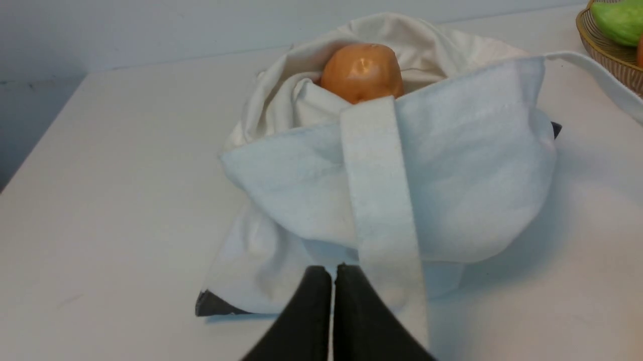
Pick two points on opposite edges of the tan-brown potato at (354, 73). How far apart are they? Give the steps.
Real span ≈ 5.5 cm
Opposite edges: (319, 79), (399, 67)
Span in the image = √((399 − 319)² + (79 − 67)²) = 81 px
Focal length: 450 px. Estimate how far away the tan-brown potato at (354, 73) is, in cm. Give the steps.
Depth = focal length × real span / span in the image = 450 × 5.5 / 81 = 30.6 cm
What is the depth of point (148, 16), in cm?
52.7
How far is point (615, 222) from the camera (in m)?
0.287
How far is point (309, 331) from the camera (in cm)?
8.3
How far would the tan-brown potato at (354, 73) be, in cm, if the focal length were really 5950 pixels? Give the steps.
Depth = focal length × real span / span in the image = 5950 × 5.5 / 81 = 404.0 cm
